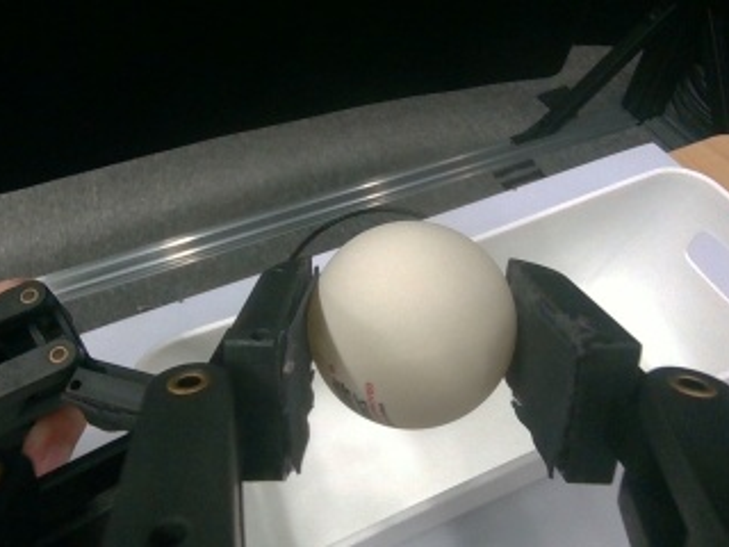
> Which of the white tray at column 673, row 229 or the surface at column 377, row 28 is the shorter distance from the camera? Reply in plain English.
Comparing the white tray at column 673, row 229 and the surface at column 377, row 28, the smaller distance from the camera belongs to the white tray at column 673, row 229.
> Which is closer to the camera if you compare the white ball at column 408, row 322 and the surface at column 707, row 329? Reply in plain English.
Of the two, the white ball at column 408, row 322 and the surface at column 707, row 329, the one nearest the camera is the white ball at column 408, row 322.
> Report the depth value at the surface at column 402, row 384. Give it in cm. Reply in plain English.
In camera coordinates, the surface at column 402, row 384 has a depth of 8.3 centimeters.
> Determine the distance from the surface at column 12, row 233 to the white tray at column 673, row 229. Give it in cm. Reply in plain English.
The surface at column 12, row 233 and the white tray at column 673, row 229 sit about 146.6 centimeters from each other.
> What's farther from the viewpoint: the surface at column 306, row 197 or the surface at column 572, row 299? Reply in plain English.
Of the surface at column 306, row 197 and the surface at column 572, row 299, the one with the larger depth is the surface at column 306, row 197.
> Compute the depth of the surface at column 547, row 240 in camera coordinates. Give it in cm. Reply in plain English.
The surface at column 547, row 240 is at a depth of 24.9 centimeters.
